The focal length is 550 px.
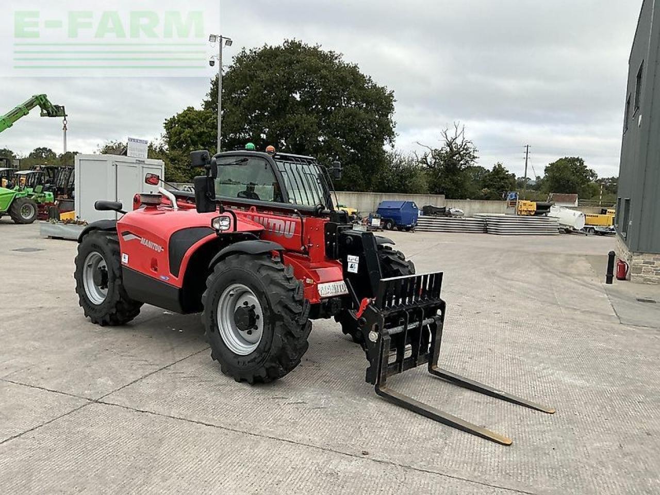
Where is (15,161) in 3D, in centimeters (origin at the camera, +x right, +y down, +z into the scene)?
(-2336, -642, 4112)

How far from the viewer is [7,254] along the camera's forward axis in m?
13.2

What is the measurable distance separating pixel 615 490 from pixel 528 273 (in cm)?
1110

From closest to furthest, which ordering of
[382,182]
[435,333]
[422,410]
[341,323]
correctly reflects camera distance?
1. [422,410]
2. [435,333]
3. [341,323]
4. [382,182]

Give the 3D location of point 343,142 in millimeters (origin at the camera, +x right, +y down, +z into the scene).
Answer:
(915, -7337, 38500)

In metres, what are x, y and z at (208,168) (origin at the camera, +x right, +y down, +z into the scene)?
(-1.15, -0.74, 5.24)

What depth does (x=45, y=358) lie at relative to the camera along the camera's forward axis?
5.47 meters

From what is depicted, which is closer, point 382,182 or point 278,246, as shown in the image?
point 278,246

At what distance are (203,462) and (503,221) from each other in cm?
3207

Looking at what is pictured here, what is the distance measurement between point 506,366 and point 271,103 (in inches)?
1363

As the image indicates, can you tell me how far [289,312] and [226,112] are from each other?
120 feet

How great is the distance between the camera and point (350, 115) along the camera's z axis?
124 feet

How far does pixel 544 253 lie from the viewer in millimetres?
19984

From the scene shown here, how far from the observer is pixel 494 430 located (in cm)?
429

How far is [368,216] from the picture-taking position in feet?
110

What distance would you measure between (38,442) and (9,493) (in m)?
0.64

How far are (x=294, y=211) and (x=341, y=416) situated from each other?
2.07 metres

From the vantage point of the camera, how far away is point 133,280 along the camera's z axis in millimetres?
6168

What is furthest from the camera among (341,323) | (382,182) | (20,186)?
(382,182)

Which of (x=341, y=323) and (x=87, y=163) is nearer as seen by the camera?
(x=341, y=323)

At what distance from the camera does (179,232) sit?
568 centimetres

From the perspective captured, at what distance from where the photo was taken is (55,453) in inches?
143

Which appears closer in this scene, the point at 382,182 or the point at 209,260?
the point at 209,260
